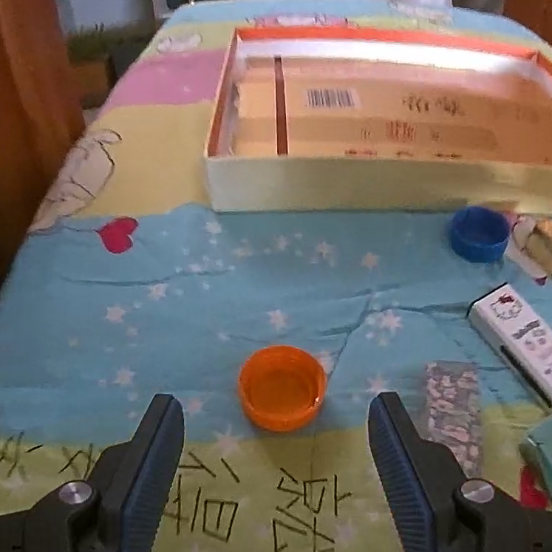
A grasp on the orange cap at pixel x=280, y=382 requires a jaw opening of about 3.0 cm.
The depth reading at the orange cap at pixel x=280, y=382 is 16.0 cm.
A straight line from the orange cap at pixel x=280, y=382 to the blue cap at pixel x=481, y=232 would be 13.0 cm long.
